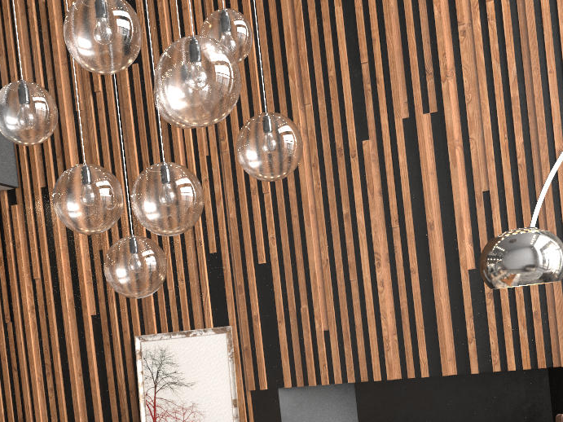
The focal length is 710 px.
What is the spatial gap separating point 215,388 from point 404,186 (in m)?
1.79

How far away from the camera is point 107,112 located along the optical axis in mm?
5193

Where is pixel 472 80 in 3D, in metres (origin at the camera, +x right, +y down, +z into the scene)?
(1.14, -0.76, 4.54)

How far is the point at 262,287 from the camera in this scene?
474cm

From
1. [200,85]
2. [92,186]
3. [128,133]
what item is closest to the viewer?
[200,85]

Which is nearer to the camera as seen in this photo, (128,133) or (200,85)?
(200,85)

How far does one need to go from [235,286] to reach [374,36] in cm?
180

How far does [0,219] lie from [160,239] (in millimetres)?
1328

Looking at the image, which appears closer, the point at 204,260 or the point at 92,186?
the point at 92,186

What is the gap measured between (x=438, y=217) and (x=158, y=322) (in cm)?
201

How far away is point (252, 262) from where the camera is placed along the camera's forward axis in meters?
4.76

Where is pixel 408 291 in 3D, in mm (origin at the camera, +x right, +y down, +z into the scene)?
(796, 503, 4496)

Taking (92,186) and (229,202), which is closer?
(92,186)

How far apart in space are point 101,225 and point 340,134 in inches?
101

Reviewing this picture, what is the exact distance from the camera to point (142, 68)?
516cm

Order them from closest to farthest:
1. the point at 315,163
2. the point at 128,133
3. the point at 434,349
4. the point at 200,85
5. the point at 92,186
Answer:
the point at 200,85 → the point at 92,186 → the point at 434,349 → the point at 315,163 → the point at 128,133

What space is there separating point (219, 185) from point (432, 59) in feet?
5.06

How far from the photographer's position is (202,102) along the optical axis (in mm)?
1935

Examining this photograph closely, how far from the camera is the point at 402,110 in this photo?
464cm

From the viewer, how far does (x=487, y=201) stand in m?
4.44

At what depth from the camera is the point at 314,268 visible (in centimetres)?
464

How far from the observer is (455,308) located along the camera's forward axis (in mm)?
4411

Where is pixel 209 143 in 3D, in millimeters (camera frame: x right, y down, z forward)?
(-485, -443, 4936)
